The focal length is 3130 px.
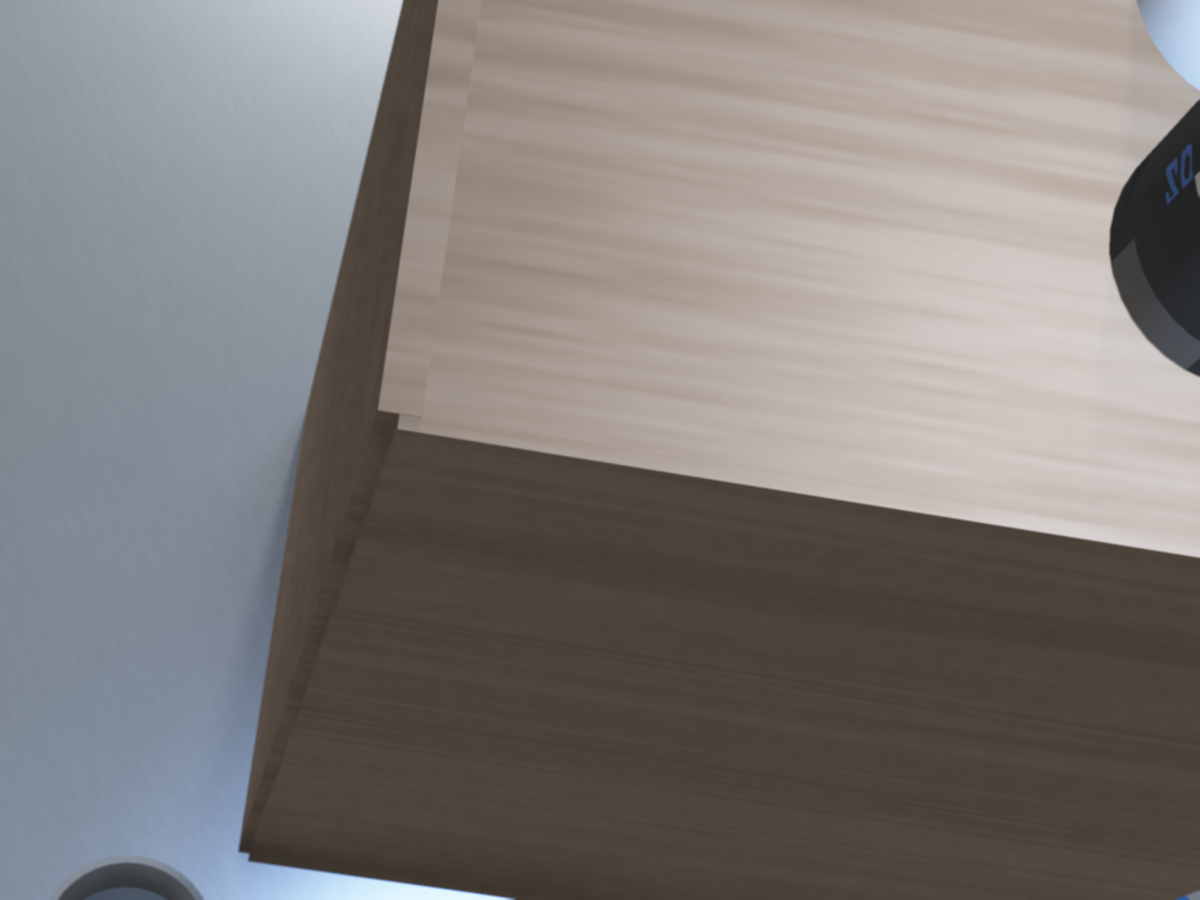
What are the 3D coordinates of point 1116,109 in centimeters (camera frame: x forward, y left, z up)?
(75.6, -12.5, 8.2)

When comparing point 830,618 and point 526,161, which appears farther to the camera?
point 830,618

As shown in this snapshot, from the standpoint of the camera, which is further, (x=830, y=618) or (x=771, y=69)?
(x=830, y=618)

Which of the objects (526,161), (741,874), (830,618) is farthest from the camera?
(741,874)

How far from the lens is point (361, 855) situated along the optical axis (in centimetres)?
133.9

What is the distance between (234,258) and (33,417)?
12.1 cm

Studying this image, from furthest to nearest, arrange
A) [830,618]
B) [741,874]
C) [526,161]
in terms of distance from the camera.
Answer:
[741,874] > [830,618] > [526,161]

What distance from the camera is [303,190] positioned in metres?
1.48

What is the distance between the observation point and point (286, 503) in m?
1.44

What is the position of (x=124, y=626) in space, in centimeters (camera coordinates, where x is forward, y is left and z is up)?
(141.7, 21.5, -8.0)

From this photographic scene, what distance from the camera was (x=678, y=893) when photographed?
133.3cm

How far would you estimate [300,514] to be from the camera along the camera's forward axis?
1250 mm

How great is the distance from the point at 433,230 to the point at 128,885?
71.9cm

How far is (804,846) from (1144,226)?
0.51 metres

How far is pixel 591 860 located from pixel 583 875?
4.3 centimetres

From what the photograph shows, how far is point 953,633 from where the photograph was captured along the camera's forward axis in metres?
0.83

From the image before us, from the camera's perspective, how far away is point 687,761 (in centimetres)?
104.6

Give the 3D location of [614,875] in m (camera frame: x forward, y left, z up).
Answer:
(1.307, -0.006, -0.177)

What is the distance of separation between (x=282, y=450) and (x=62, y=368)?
108 mm

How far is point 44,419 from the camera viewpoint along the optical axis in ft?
4.71

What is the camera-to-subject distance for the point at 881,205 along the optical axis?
0.74m

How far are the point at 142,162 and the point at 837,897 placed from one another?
19.07 inches

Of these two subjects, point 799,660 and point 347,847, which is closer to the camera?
point 799,660
